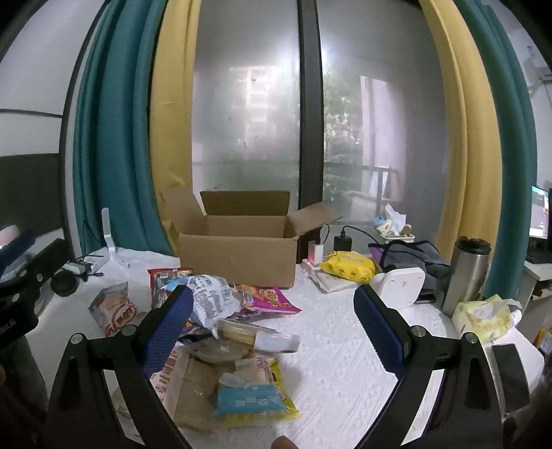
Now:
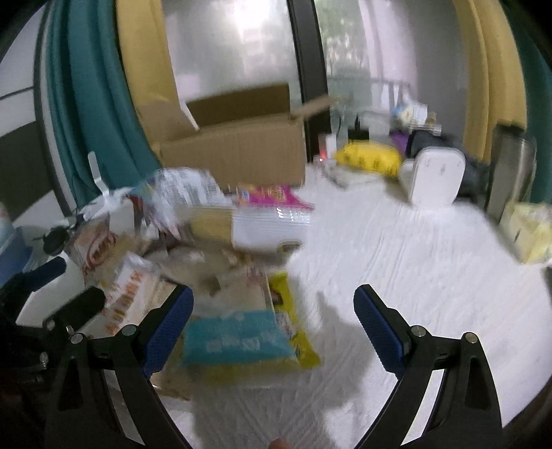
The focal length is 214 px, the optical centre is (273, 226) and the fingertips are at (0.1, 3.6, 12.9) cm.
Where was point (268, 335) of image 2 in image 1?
[272, 398]
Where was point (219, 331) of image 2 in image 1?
[243, 394]
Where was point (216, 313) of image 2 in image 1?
[240, 385]
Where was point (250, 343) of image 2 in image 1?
[263, 402]
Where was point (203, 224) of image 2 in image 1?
[234, 333]
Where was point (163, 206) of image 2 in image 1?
[196, 308]
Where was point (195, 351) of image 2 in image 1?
[226, 405]
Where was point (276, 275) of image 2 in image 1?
[271, 361]
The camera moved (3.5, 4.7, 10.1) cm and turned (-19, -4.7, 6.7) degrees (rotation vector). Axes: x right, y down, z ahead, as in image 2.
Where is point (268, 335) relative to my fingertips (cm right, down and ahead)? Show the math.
In image 1: (272, 398)
Lens distortion: too large to triangulate
Estimated depth ≈ 11.5 cm
Right of the camera ≈ -0.3 cm
Down from the camera ≈ 6.5 cm
From the fingertips = (right, down, depth) - fingertips = (-0.3, 6.5, 11.5) - (0.1, 3.6, 12.9) = (-0.4, 2.9, -1.4) cm
Would closing now pinch that exact spot? no
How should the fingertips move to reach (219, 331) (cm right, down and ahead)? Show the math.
In image 1: (243, 394)
Lens distortion: large, but it has little effect on this depth
With the camera's turn undone = (243, 394) rotated by (19, 4.7, -6.7) degrees = (277, 301)
Parallax in x = 277 - 219 = 58 px
Pixels from centre = 277 - 273 = 4 px
Depth = (focal length · move right - pixels from centre · move ahead) / parallax = (214 · 3.5 - 4 · 10.1) / 58 = (749 - 40.4) / 58 = 708.6 / 58 = 12.2 cm
Right of the camera ≈ -3.4 cm
Down from the camera ≈ 6.7 cm
From the fingertips = (right, down, depth) - fingertips = (-3.4, 6.7, 12.2) - (0.1, 3.6, 12.9) = (-3.5, 3.1, -0.7) cm
Would closing now pinch that exact spot? no
